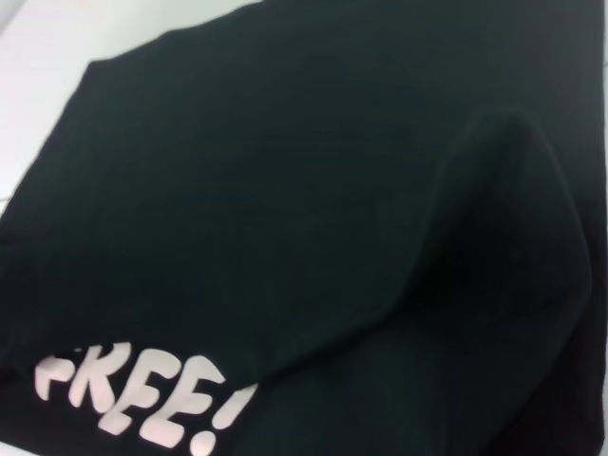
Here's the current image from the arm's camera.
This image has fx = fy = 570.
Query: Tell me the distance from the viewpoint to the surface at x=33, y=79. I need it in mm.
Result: 753
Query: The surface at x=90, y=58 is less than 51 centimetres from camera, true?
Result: No
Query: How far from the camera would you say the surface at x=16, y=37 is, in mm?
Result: 912
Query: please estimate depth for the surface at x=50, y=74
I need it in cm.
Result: 73.1
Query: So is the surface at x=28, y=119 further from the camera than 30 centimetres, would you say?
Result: Yes
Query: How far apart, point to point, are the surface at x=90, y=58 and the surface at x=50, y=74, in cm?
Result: 7.4
